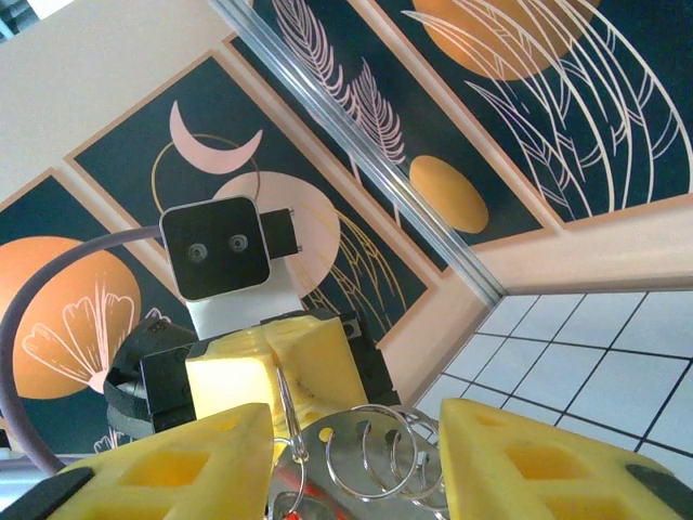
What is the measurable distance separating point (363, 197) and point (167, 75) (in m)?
0.42

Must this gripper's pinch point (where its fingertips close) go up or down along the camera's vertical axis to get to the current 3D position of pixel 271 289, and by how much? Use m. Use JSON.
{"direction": "up", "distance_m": 0.022}

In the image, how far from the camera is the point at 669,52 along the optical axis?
0.37 meters

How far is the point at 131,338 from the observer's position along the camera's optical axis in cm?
24.9

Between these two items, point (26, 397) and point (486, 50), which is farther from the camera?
point (26, 397)

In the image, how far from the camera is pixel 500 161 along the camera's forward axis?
611mm

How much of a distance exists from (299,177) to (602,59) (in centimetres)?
53.1

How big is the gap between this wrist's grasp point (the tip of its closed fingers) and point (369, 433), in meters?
0.04

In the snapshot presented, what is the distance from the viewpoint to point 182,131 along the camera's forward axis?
769 mm

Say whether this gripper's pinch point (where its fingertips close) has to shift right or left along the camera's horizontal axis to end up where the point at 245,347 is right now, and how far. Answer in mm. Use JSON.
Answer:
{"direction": "left", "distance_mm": 33}

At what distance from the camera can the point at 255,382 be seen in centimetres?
11.2

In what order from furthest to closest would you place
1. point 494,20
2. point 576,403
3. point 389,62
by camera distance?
point 389,62 → point 576,403 → point 494,20

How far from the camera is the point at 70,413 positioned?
2.244ft

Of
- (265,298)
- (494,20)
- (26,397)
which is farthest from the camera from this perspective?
(26,397)

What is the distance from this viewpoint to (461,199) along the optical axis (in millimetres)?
754

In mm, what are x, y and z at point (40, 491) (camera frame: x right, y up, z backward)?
(-43, -32, -60)

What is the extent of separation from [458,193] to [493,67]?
0.879 ft

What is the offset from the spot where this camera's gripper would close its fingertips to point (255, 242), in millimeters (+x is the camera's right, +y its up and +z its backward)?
(-44, 45, -104)

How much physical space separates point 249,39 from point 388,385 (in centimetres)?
79.9

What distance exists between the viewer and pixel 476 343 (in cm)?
77.4

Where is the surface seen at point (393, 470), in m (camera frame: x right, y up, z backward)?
(0.013, -0.058, -0.120)

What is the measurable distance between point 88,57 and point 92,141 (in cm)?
14.8

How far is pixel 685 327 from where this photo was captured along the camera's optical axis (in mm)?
460

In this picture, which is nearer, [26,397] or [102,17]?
[26,397]

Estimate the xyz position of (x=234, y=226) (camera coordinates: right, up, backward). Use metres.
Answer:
(-0.051, 0.017, -0.194)

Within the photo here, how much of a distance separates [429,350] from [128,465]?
32.38 inches

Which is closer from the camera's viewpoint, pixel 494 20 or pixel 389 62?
pixel 494 20
